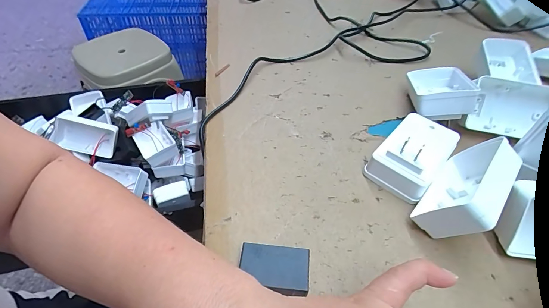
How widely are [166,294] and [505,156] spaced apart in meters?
0.253

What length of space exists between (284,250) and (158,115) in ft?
1.392

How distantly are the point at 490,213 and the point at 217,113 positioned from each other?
10.30 inches

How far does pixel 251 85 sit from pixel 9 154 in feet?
0.807

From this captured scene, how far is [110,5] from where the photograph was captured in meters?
1.552

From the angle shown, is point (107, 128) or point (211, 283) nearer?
point (211, 283)

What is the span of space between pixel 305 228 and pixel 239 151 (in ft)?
0.340

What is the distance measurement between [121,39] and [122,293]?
1.125 metres

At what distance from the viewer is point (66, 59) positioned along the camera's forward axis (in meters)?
1.853

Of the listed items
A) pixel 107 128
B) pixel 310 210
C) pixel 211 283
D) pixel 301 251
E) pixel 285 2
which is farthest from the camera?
pixel 285 2

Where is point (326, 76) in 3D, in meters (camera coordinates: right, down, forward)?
(0.069, -0.104, 0.388)

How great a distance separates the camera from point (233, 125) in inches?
12.58

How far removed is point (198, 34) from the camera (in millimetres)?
1544

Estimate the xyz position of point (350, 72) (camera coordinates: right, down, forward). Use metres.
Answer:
(0.104, -0.111, 0.398)

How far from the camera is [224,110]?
0.332 meters

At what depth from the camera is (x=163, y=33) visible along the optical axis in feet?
5.449

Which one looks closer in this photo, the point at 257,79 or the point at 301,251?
the point at 301,251

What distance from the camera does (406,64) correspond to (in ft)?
1.343

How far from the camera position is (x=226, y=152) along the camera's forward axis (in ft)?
0.958

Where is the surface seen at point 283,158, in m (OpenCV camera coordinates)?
(0.009, 0.005, 0.286)

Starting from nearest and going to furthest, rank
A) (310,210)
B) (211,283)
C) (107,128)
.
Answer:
(211,283) → (310,210) → (107,128)

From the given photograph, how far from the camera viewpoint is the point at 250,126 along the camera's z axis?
1.049 ft

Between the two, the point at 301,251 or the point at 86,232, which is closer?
the point at 86,232
